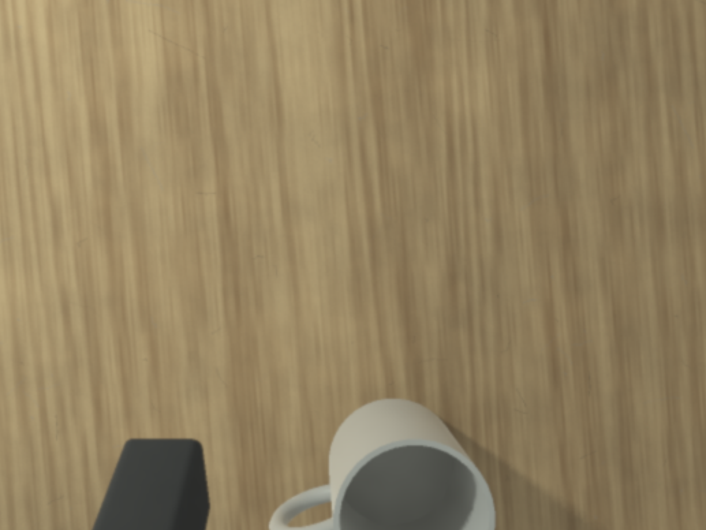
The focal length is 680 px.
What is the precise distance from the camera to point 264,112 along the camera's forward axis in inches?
16.43

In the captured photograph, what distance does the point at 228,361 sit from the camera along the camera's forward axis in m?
0.420

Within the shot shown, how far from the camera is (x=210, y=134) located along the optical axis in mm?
416

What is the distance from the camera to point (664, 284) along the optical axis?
1.430 feet

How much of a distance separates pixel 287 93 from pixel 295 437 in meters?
0.215

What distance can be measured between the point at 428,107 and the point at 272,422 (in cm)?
22.0

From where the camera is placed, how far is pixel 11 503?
415mm

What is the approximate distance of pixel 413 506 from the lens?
0.426 metres

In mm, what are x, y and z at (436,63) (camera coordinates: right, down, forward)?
(52, -126, 423)

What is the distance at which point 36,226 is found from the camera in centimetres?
41.1

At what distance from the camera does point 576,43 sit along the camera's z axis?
428 millimetres

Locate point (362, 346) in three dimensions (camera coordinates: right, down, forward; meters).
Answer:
(0.006, 0.051, 0.425)

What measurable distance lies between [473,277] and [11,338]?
29.0cm

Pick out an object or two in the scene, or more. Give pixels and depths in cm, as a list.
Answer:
- mug (398,497): 42.5 cm
